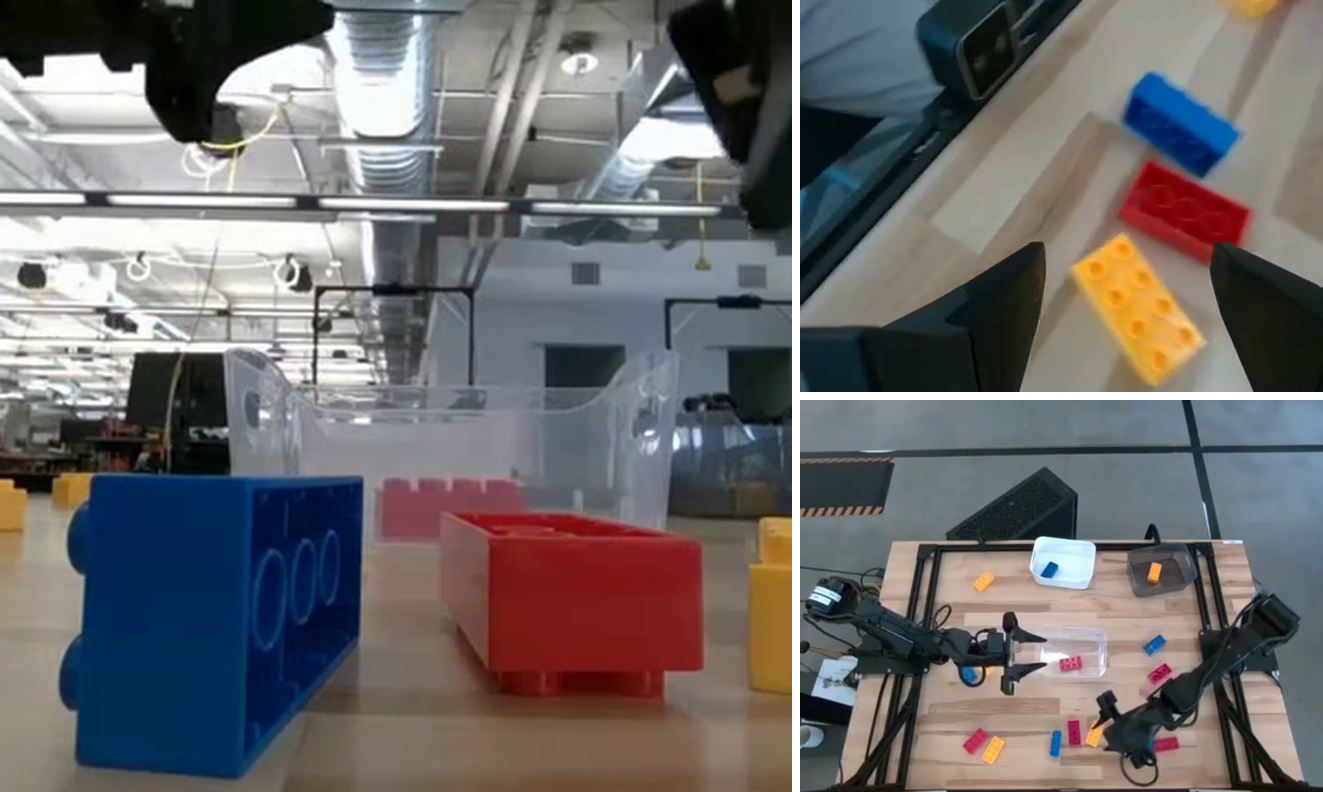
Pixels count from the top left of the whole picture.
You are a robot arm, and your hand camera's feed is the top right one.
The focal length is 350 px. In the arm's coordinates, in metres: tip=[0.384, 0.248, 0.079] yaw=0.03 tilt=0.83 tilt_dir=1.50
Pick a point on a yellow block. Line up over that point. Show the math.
Yellow block: at (1138, 307)
Spot straight below the gripper: (1107, 293)
Offset right in the image ~ 0.015 m
Offset up in the image ~ -0.005 m
Image right, in the arm's axes = (cos(yaw), sin(yaw)) = (cos(0.03), sin(0.03)) = (1.000, 0.030)
Image up, in the arm's axes = (-sin(yaw), cos(yaw)) = (-0.030, 1.000)
Move = offset right * image right + offset up * image up = 0.015 * (1.000, 0.030) + (-0.005) * (-0.030, 1.000) = (0.015, -0.005) m
Goal = tip + move = (0.384, 0.248) + (0.015, -0.005) = (0.399, 0.243) m
Length of the move = sqrt(0.015**2 + (-0.005)**2) = 0.016 m
Lined up before moving (within 0.02 m)? 0.016 < 0.02, so yes
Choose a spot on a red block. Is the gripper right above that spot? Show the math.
Red block: at (1186, 210)
Spot straight below the gripper: (1107, 293)
Offset right in the image ~ 0.041 m
Offset up in the image ~ 0.043 m
Image right, in the arm's axes = (cos(yaw), sin(yaw)) = (cos(0.03), sin(0.03)) = (1.000, 0.030)
Image up, in the arm's axes = (-sin(yaw), cos(yaw)) = (-0.030, 1.000)
Move = offset right * image right + offset up * image up = 0.041 * (1.000, 0.030) + 0.043 * (-0.030, 1.000) = (0.040, 0.044) m
Goal = tip + move = (0.384, 0.248) + (0.040, 0.044) = (0.424, 0.292) m
Length of the move = sqrt(0.040**2 + 0.044**2) = 0.059 m
Lined up (within 0.02 m)? 0.059 >= 0.02, so no
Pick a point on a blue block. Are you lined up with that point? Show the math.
Blue block: at (1181, 106)
Spot straight below the gripper: (1107, 293)
Offset right in the image ~ 0.040 m
Offset up in the image ~ 0.098 m
Image right, in the arm's axes = (cos(yaw), sin(yaw)) = (cos(0.03), sin(0.03)) = (1.000, 0.030)
Image up, in the arm's axes = (-sin(yaw), cos(yaw)) = (-0.030, 1.000)
Move = offset right * image right + offset up * image up = 0.040 * (1.000, 0.030) + 0.098 * (-0.030, 1.000) = (0.037, 0.099) m
Goal = tip + move = (0.384, 0.248) + (0.037, 0.099) = (0.421, 0.347) m
Length of the move = sqrt(0.037**2 + 0.099**2) = 0.106 m
Lined up (within 0.02 m)? 0.106 >= 0.02, so no
